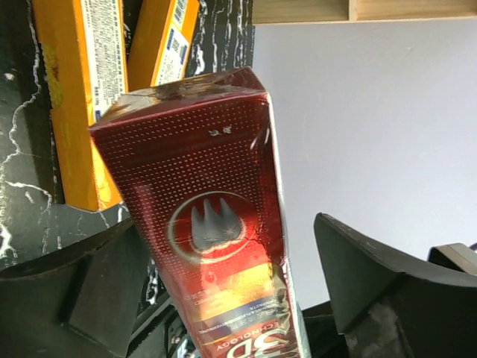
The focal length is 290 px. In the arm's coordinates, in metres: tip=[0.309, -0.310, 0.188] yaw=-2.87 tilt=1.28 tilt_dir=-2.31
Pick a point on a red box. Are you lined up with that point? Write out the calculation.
Red box: at (216, 224)
Where the gripper would land if it went straight down: (0, 179)
Gap right in the picture: about -0.039 m, after correcting for the viewing angle (in raw pixels, the point is right of the landing spot)
Gap up in the picture: about 0.017 m, after correcting for the viewing angle (in raw pixels, the point is below the landing spot)
Picture right, in the arm's axes = (cos(yaw), sin(yaw)) = (cos(-2.87), sin(-2.87)) = (-0.963, -0.268)
Picture up, in the arm's axes = (-sin(yaw), cos(yaw)) = (0.268, -0.963)
Move = gap right * picture right + gap up * picture up = -0.039 * (-0.963, -0.268) + 0.017 * (0.268, -0.963) = (0.042, -0.006) m
Goal = tip + move = (0.309, -0.310) + (0.042, -0.006) = (0.351, -0.316) m
Length of the move = sqrt(0.042^2 + (-0.006)^2) = 0.042 m
Lined up (within 0.02 m)? 0.042 >= 0.02, so no
